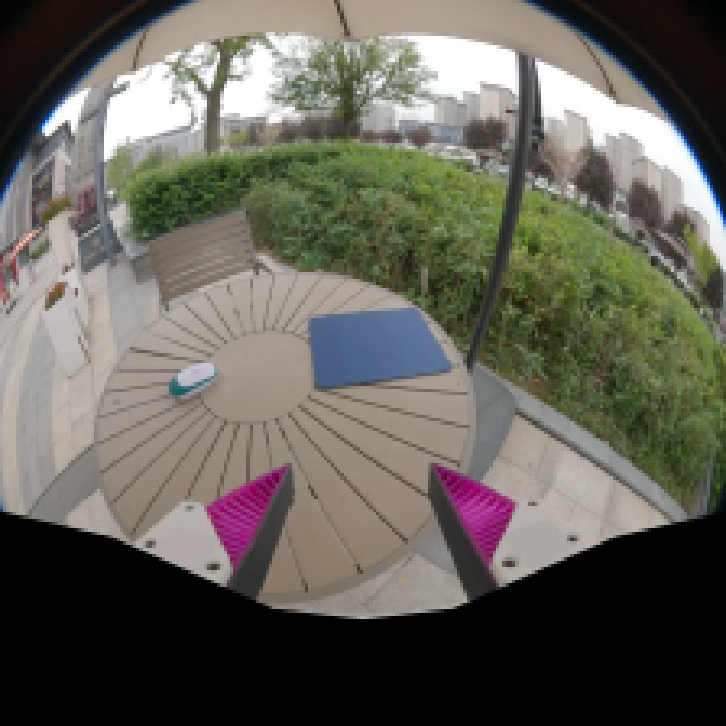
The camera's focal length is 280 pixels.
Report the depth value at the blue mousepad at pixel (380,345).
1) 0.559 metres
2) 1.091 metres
1
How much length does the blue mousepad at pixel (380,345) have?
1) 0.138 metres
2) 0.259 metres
2
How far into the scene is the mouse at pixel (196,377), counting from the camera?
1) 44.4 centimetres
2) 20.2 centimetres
1
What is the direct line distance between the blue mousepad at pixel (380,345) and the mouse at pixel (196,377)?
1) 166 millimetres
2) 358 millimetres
2
